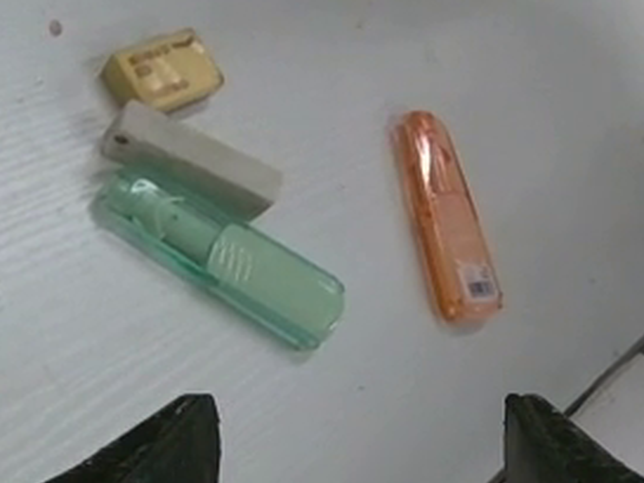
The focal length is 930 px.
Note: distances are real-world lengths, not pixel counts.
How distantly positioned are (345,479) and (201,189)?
0.347ft

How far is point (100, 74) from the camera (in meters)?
0.31

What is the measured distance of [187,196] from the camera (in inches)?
11.59

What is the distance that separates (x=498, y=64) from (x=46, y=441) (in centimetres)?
25.9

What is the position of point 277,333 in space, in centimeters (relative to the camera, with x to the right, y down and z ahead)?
(-1.4, 3.0, 30.2)

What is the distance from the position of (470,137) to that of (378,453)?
145 millimetres

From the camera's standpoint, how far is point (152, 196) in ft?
0.95

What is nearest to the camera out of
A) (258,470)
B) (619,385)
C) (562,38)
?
(258,470)

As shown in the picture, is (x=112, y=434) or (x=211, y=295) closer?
(x=112, y=434)

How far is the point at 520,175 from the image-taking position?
39.7 centimetres

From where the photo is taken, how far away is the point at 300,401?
0.30 meters

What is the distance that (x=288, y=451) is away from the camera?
0.967ft

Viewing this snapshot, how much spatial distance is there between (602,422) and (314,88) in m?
0.18

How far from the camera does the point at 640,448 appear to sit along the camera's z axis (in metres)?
0.38

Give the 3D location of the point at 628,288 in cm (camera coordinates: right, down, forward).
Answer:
(14.0, 2.2, 41.1)

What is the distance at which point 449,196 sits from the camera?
13.91 inches

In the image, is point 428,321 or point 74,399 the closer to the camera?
point 74,399

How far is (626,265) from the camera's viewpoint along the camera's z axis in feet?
1.36

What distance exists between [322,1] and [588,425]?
0.20 metres

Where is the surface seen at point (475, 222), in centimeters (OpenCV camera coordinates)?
(6.0, -0.7, 35.6)

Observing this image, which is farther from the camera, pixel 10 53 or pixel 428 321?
pixel 428 321

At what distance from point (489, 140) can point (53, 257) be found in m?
0.20

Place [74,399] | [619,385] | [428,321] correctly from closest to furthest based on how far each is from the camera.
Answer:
[74,399]
[428,321]
[619,385]
